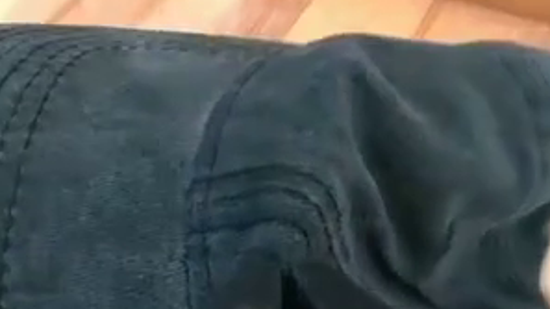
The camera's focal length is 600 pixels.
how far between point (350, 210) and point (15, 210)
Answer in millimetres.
66

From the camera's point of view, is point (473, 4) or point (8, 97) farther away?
point (473, 4)

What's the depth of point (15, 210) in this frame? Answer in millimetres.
109

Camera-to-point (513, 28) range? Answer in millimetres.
275

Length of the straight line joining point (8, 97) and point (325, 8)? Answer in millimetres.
157

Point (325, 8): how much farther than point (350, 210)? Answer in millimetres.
123

